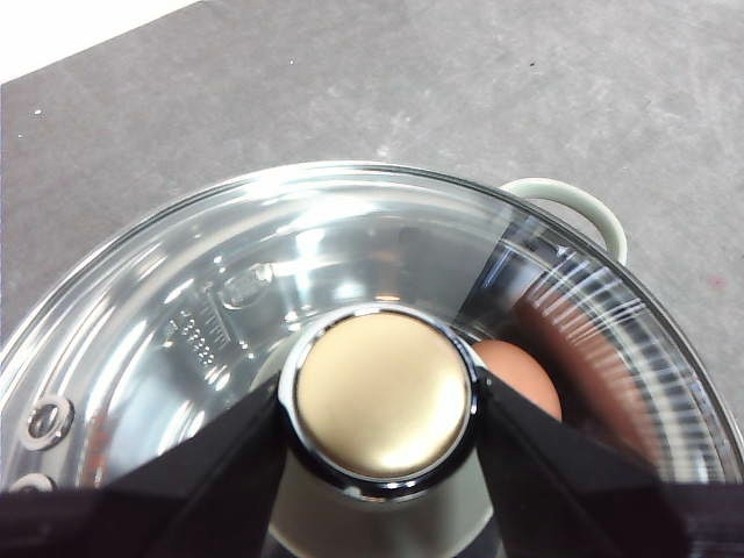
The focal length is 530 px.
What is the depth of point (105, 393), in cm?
19.5
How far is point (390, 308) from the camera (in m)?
0.117
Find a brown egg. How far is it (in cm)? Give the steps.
Pixel: (520, 374)
Edges: (481, 342), (558, 398)
Apparent size = sqrt((558 - 481)^2 + (398 - 342)^2) = 95 px
True size: about 4.5 cm
Distance from the camera = focal length * true size / apparent size = 530 * 4.5 / 95 = 25.1 cm
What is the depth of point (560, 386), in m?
0.256
